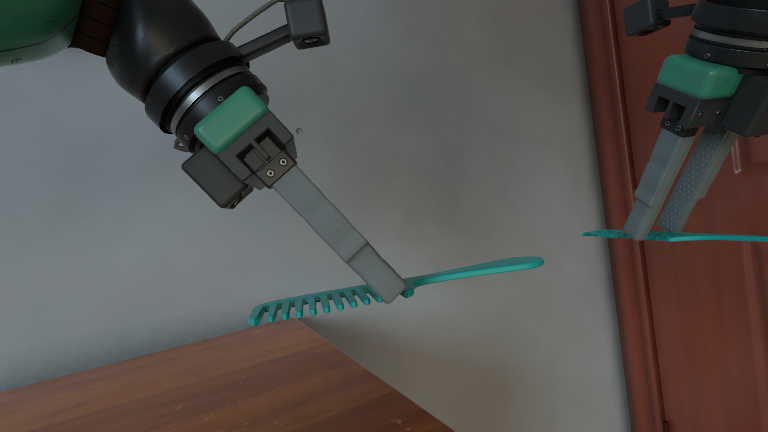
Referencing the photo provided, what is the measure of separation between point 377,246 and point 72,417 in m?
0.437

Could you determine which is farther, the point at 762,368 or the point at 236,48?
the point at 762,368

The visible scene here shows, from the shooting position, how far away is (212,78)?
0.746 ft

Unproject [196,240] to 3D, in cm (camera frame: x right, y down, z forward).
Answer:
(-25.8, 3.4, 55.2)

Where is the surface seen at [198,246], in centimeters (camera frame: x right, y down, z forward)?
(-25.5, 4.2, 55.3)

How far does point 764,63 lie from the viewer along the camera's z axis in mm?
245

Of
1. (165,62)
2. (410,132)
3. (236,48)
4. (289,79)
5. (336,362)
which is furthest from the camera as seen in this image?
(410,132)

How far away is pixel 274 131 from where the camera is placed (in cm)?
22.4

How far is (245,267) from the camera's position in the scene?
1.903ft

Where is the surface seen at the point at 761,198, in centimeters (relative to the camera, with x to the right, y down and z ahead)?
(65.7, -3.0, 70.0)

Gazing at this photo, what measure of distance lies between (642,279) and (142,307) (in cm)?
95.8

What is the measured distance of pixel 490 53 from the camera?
0.812 metres

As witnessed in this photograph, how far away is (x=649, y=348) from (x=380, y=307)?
0.650 m

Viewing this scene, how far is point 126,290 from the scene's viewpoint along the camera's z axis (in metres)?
0.513

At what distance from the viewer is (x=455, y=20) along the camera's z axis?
0.775 metres

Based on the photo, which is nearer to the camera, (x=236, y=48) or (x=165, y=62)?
(x=165, y=62)

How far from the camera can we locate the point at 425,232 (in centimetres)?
72.4

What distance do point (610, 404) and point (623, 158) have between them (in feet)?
1.870

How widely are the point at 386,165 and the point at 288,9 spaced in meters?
0.452

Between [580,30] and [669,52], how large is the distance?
0.704 feet

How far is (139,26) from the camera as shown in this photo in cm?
21.7

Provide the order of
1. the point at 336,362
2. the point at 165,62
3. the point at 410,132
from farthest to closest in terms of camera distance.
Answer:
1. the point at 410,132
2. the point at 336,362
3. the point at 165,62

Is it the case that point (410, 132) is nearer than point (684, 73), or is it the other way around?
point (684, 73)
